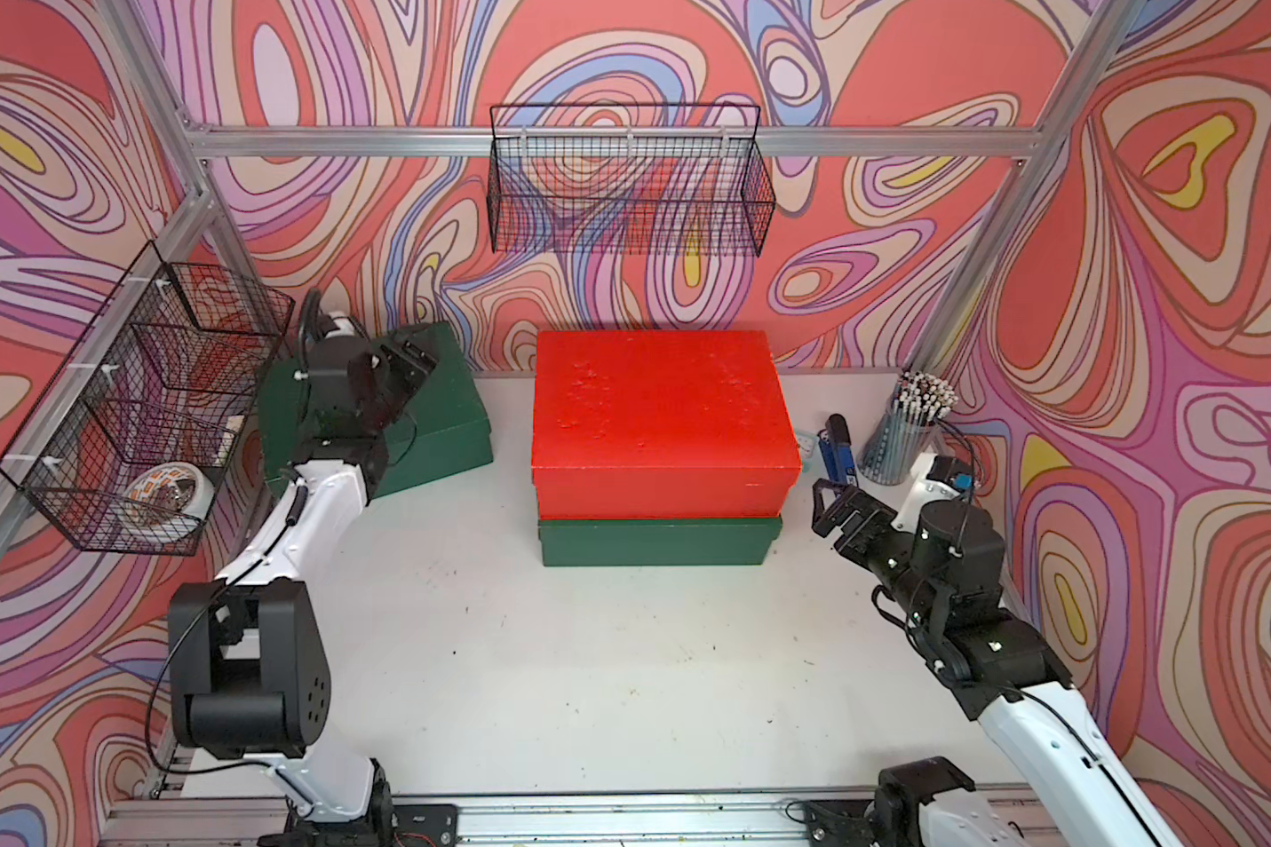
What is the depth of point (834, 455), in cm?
107.1
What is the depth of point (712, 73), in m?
0.872
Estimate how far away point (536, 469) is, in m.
0.800
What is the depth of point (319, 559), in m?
0.546
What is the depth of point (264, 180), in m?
0.965
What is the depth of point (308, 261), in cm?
107.6
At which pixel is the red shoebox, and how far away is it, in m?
(623, 426), 0.869 m
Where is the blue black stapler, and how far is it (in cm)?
(835, 445), 107.6 cm
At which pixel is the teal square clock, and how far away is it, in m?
(809, 454), 1.079 m
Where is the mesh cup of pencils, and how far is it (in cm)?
(899, 446), 100.4 cm
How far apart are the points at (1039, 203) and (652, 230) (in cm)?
55.9
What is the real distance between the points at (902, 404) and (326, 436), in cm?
78.9
